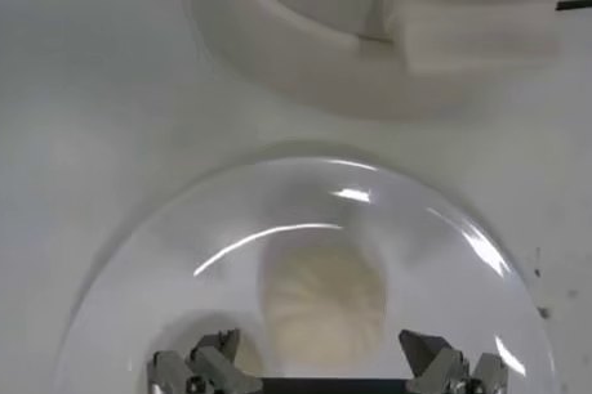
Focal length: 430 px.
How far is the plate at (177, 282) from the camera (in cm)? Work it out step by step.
Actual size ≈ 30.6 cm
Edge pixels: (76, 315), (538, 315)
Size in the image = 538 - 76 = 462 px
Depth = focal length · actual size / size in the image = 430 · 30.6 / 462 = 28.5 cm
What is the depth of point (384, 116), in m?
0.327
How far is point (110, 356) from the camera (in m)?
0.257
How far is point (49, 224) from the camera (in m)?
0.279
